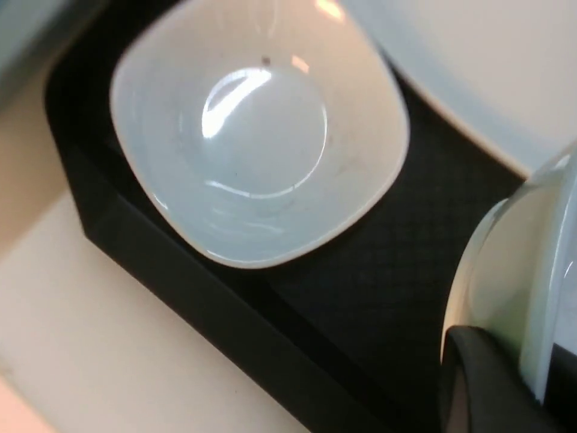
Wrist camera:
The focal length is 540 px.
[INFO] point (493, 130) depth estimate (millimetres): 268
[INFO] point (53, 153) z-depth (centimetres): 27
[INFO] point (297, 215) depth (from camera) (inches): 10
